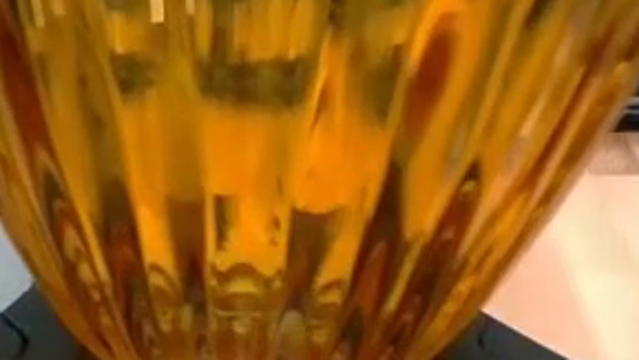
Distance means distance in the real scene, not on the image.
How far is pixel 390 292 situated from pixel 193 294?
1.8cm

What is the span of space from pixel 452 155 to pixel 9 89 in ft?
0.121

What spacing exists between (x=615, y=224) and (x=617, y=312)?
9.1 centimetres

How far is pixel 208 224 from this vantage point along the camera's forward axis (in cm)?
6.1

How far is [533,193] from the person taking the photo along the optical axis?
0.069 meters

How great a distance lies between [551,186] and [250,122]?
0.095ft

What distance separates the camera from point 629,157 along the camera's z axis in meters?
0.690

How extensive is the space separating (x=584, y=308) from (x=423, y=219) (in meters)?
0.534

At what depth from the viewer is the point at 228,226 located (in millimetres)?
61

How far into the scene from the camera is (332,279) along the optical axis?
6.6cm

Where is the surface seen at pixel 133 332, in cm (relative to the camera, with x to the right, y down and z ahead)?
(-1.8, 1.4, 6.7)

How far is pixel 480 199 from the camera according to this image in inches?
2.61

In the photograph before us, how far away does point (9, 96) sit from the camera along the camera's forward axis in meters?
0.056

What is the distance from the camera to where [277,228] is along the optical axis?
0.061 m

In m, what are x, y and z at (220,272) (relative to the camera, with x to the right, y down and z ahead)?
(-0.009, 0.008, 0.063)

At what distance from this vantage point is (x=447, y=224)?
6.7 cm

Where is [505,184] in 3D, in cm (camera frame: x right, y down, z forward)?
(1.5, 0.0, 6.6)
